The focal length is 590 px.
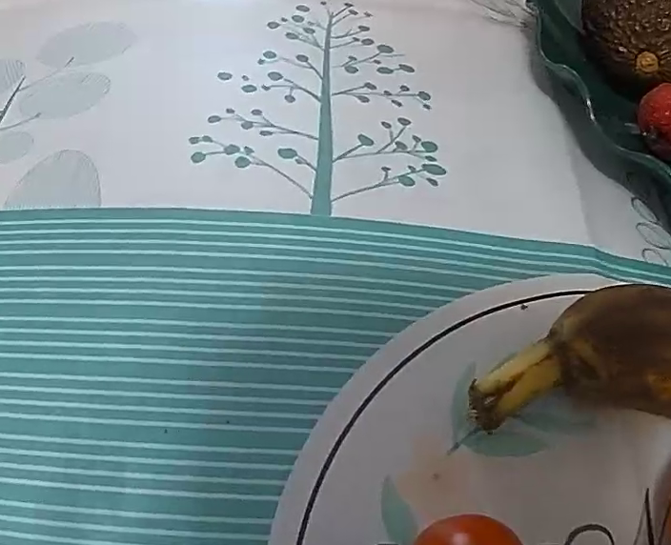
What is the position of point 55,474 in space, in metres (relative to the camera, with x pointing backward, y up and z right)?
(-0.126, -0.044, -0.071)

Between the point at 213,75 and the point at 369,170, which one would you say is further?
the point at 213,75

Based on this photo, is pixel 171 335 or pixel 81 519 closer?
pixel 81 519

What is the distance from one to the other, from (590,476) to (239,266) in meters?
0.111

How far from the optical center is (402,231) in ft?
0.575

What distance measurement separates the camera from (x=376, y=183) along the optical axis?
0.607 ft

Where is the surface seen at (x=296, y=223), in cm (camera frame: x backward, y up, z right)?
(-17.3, 1.5, -1.2)

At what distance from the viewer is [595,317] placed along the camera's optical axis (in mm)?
135

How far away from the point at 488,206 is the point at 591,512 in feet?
0.330

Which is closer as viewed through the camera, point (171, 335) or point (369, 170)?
point (171, 335)

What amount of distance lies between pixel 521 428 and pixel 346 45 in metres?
0.167

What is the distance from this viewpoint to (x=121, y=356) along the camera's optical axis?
0.475ft

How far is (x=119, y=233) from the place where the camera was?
16.7 cm

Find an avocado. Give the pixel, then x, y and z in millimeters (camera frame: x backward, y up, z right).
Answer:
(644, 20), at (-202, 111, 116)

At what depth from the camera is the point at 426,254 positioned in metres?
0.171

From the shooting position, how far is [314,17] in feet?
0.784

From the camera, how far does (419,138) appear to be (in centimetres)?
20.0

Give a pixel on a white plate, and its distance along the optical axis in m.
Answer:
(365, 381), 0.146 m

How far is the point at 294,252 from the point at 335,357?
0.114ft
